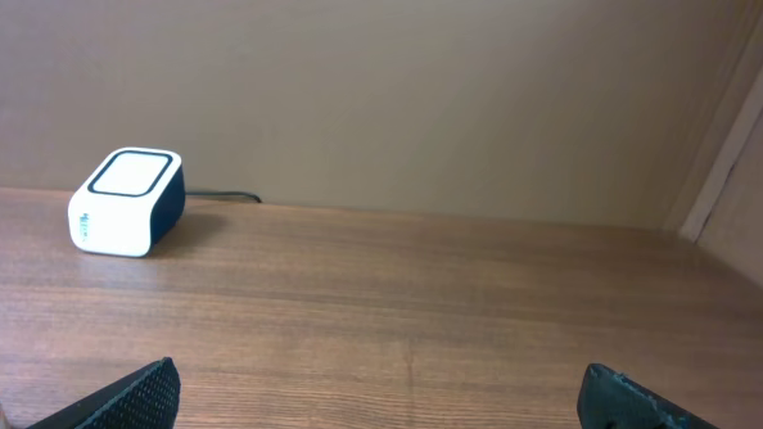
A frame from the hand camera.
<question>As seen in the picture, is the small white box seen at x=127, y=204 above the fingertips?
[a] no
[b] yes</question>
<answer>b</answer>
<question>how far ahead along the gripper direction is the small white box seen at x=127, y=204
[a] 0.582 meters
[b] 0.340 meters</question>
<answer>b</answer>
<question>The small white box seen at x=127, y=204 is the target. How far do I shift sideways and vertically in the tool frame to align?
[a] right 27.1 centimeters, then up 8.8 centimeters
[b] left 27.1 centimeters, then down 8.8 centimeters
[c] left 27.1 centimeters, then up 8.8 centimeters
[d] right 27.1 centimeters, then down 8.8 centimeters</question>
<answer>b</answer>
